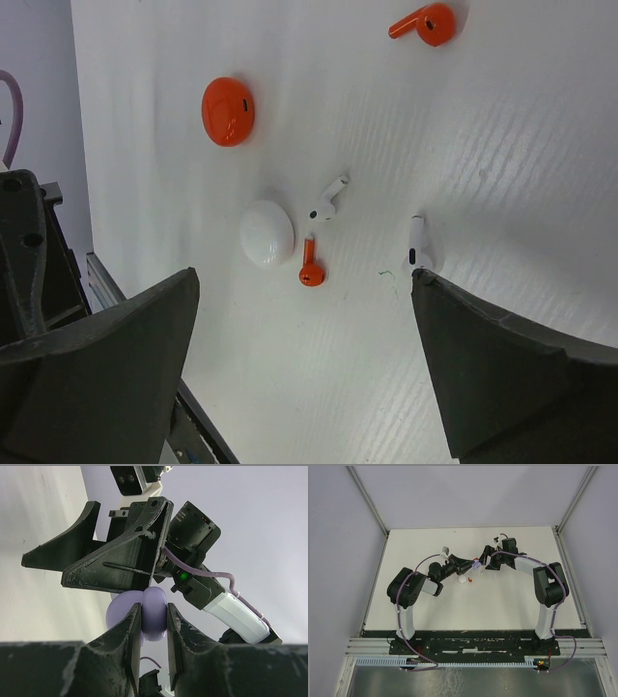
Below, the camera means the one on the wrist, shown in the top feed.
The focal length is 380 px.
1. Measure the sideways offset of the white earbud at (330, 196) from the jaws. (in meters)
Maybe 0.015 m right.
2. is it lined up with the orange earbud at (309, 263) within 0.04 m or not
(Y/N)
N
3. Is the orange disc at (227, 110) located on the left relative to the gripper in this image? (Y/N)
Y
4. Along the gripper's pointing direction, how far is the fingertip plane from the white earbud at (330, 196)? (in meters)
0.077 m ahead.
